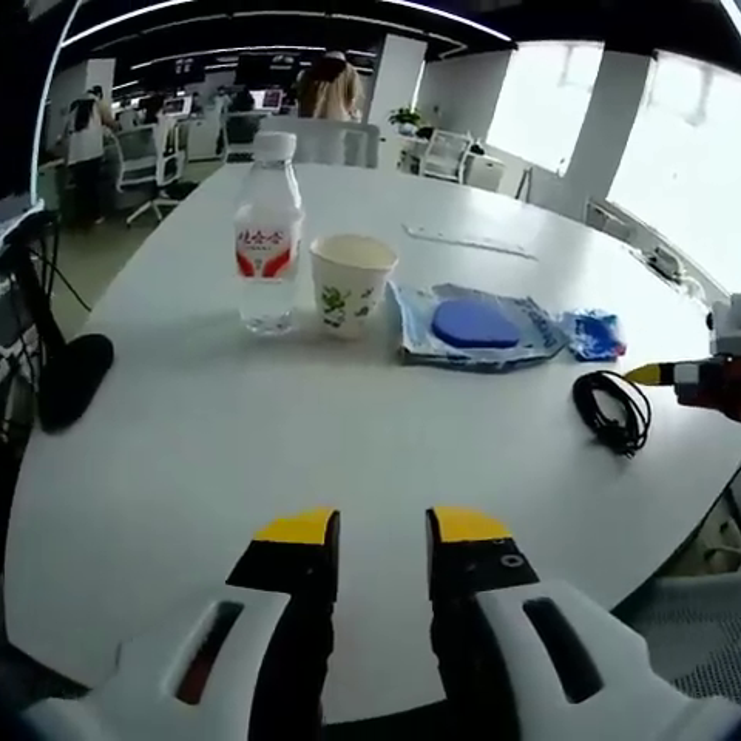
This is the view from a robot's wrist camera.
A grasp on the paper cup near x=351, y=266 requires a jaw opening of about 5.8 cm.
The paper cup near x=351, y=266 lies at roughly 23.8 cm from the camera.
